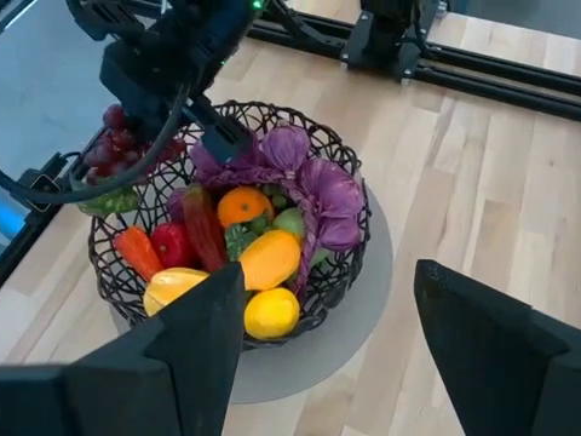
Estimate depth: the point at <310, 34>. 673 millimetres
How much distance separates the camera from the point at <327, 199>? 380 millimetres
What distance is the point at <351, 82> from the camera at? 664 millimetres
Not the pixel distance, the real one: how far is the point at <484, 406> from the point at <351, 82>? 653 millimetres
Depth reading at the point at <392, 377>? 448 millimetres
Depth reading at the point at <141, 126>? 372 millimetres
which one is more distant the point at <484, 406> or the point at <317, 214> the point at <317, 214>
